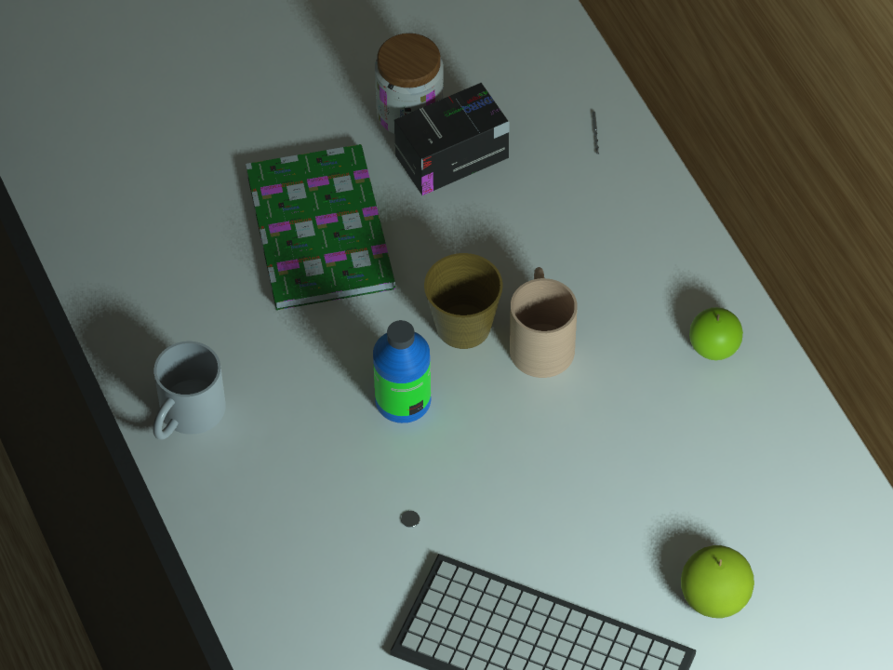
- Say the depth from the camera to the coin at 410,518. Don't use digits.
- three hundred sixteen centimetres
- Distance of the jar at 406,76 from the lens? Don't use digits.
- three hundred thirty-eight centimetres
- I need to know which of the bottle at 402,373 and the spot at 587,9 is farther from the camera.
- the spot at 587,9
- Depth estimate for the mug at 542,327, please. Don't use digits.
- three hundred thirty centimetres
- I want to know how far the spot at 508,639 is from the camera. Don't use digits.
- three hundred six centimetres
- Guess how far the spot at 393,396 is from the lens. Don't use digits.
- three hundred nineteen centimetres
